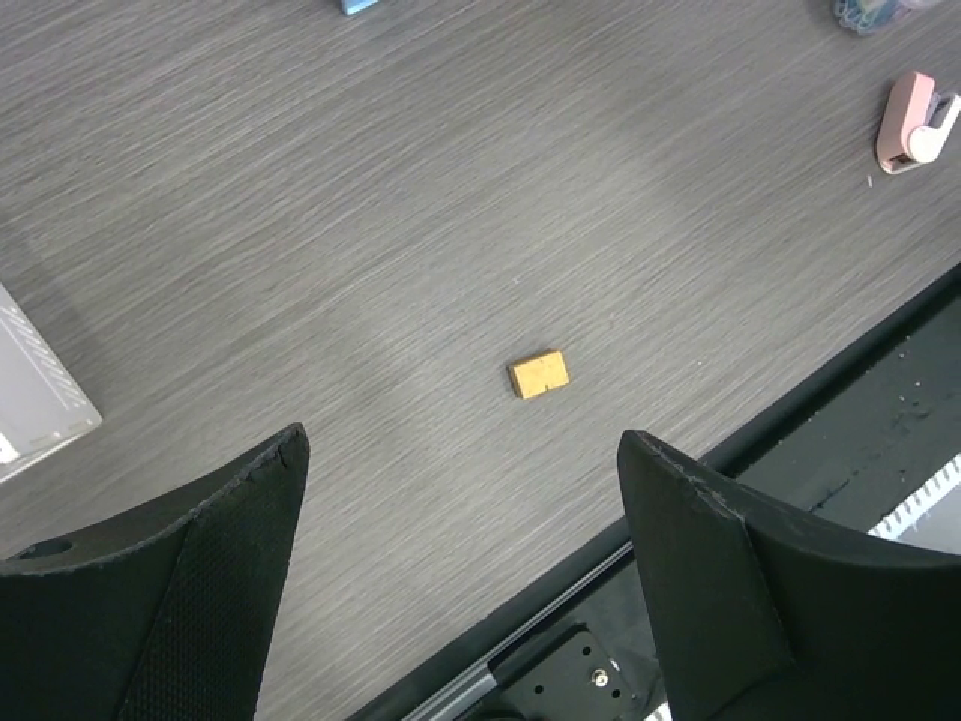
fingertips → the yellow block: 22.3 cm
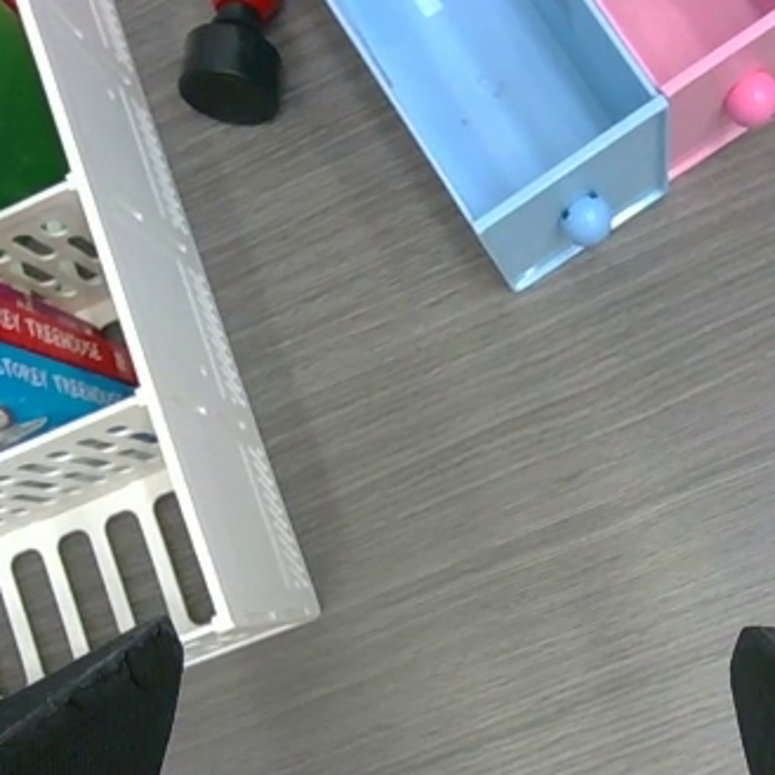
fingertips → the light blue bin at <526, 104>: 30.2 cm
